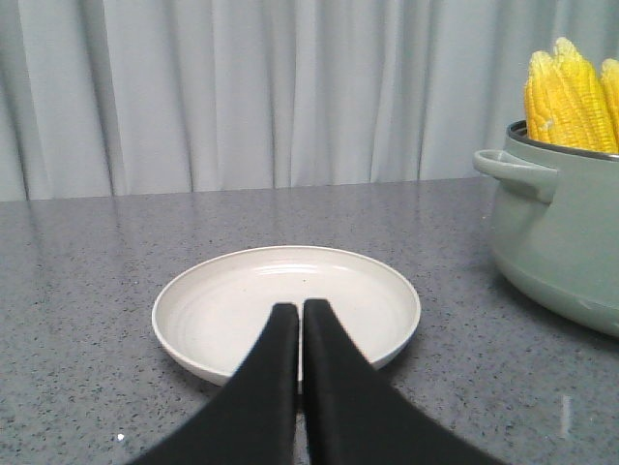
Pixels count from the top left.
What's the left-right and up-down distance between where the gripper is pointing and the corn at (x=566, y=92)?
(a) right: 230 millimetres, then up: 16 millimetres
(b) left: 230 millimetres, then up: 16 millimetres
a
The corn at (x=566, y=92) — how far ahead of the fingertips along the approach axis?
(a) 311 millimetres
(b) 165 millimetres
a
